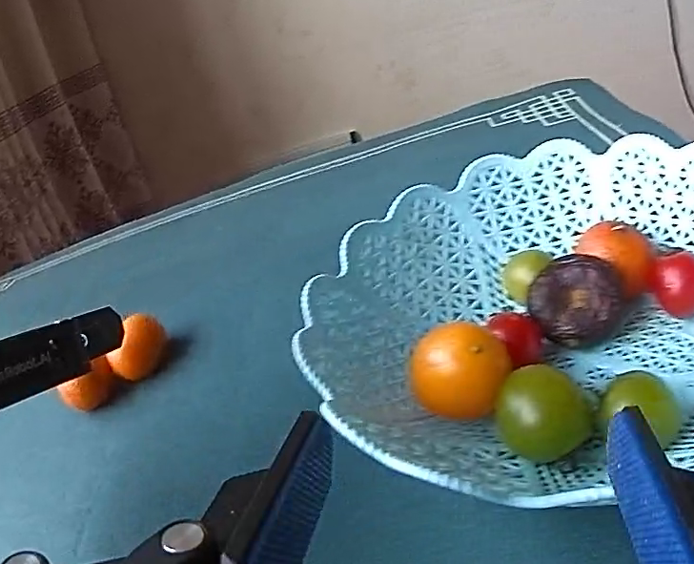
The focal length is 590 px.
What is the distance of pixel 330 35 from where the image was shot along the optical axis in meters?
1.384

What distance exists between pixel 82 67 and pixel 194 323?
1.244 m

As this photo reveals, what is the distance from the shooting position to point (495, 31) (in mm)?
1364

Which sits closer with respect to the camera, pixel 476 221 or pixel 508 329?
pixel 508 329

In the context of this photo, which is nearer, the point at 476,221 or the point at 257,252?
the point at 476,221

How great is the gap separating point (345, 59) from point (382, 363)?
1320 mm

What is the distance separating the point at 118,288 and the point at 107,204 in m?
0.827

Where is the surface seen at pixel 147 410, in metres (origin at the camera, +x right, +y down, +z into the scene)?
(-0.117, 0.073, 0.320)

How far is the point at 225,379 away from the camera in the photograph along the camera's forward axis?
319 mm

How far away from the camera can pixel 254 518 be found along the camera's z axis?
0.279 feet

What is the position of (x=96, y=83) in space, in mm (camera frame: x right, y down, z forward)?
(-668, -494, 1365)

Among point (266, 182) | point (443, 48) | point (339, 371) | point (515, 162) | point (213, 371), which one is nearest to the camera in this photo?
point (339, 371)

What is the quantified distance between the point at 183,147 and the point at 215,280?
122.0cm

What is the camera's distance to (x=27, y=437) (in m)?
0.337

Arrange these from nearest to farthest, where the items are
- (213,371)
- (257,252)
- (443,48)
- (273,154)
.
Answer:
(213,371), (257,252), (443,48), (273,154)

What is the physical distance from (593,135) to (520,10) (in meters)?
1.119

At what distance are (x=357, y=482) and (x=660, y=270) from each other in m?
0.156

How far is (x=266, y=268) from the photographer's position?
0.412 meters

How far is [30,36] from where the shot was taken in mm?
1021

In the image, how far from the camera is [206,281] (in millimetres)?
430

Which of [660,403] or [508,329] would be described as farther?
[508,329]

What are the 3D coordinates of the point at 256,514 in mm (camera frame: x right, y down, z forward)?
(-15, 36, 86)

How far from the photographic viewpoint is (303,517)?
9.9 cm
